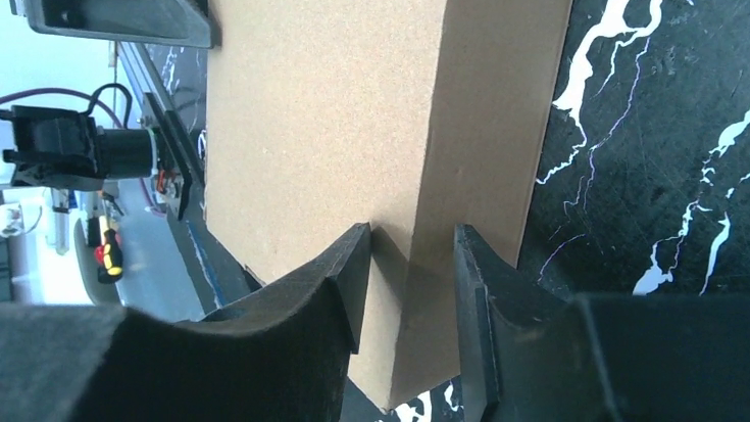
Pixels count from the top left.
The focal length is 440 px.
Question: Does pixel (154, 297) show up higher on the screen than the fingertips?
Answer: no

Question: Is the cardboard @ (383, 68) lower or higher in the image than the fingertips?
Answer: higher

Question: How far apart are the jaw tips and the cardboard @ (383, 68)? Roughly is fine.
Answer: approx. 2 inches

